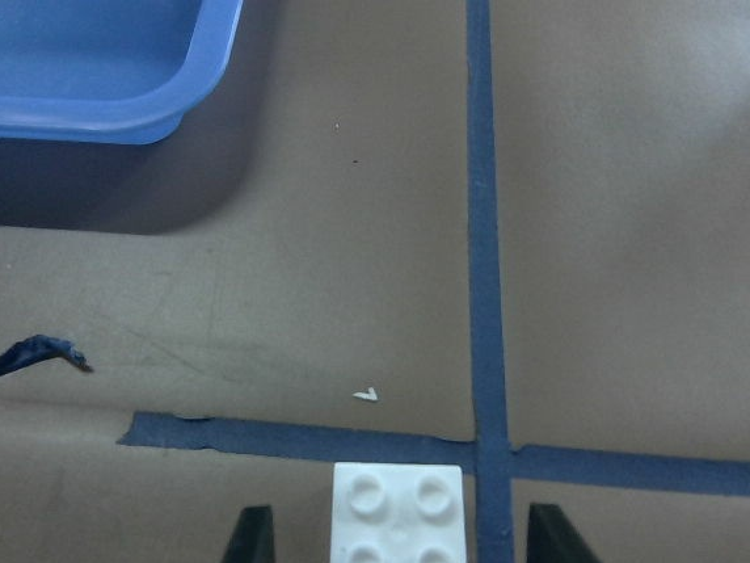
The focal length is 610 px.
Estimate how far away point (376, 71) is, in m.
0.25
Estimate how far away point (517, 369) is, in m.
0.19
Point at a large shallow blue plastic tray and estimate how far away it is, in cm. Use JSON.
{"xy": [91, 71], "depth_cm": 24.3}
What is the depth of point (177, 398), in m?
0.18
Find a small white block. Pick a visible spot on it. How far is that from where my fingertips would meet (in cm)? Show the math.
Where the fingertips would meet: pixel (398, 534), depth ≈ 16.0 cm
Small white block: pixel (399, 554), depth ≈ 14.0 cm
Forward = object depth − fingertip depth = 14.0 − 16.0 = -2.0 cm
Right of the fingertips ≈ -0.1 cm
Down from the fingertips ≈ -0.3 cm
Total distance = √(forward² + right² + down²) = √((-2.0)² + (-0.1)² + (-0.3)²) = 2.0 cm
